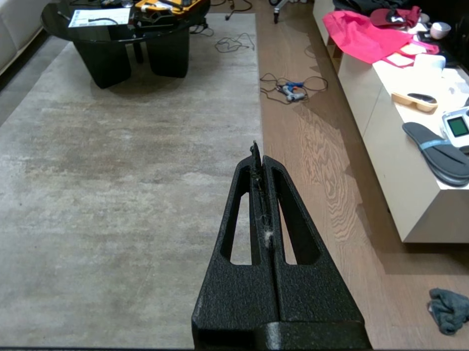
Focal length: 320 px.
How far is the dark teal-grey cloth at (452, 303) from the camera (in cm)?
104.9
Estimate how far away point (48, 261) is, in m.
1.195
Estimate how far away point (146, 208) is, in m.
1.359
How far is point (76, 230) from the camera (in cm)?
128.7
